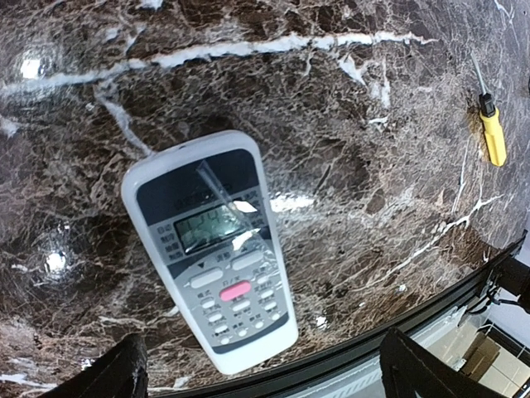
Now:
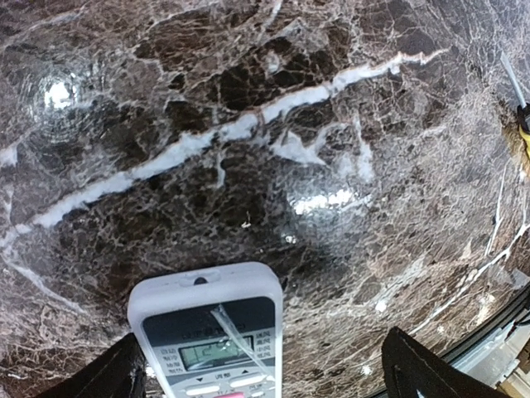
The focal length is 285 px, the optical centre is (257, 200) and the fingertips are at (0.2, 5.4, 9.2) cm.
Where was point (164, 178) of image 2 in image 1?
[273, 56]
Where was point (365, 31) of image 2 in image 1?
[394, 13]
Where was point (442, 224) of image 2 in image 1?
[426, 164]
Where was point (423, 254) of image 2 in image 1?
[413, 184]
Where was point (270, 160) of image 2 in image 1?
[336, 69]
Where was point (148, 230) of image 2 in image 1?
[251, 91]
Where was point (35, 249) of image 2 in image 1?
[139, 87]
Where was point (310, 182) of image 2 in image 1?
[355, 93]
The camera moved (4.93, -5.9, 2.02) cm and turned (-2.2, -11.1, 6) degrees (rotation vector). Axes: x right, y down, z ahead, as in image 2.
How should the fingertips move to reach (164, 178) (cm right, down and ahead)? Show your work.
Same point in image 1: (273, 56)
Lens distortion: large, but it mostly cancels out here
Corrected for the turn = (273, 56) rotated by (2.2, 11.1, -6) degrees = (314, 34)
Parallax in x = 314 - 164 = 150 px
Pixels from centre = 314 - 257 = 57 px
Depth = (focal length * move right - pixels from centre * move ahead) / parallax = (285 * 4.93 - 57 * 2.02) / 150 = (1405.05 - 115.14) / 150 = 1289.91 / 150 = 8.6 cm
Right of the camera ≈ -3.0 cm
Down from the camera ≈ -0.7 cm
From the fingertips = (right, down, depth) - fingertips = (-3.0, -0.7, 8.6) - (0.2, 5.4, 9.2) = (-3.2, -6.1, -0.6) cm
Between the fingers? no
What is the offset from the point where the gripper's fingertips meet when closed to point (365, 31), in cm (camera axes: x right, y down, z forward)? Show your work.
Same point in image 1: (394, 13)
Lens distortion: too large to triangulate
Estimated depth ≈ 8.3 cm
Right of the camera ≈ 3.8 cm
Down from the camera ≈ -5.9 cm
From the fingertips = (right, down, depth) - fingertips = (3.8, -5.9, 8.3) - (0.2, 5.4, 9.2) = (3.6, -11.3, -0.9) cm
Between the fingers? no
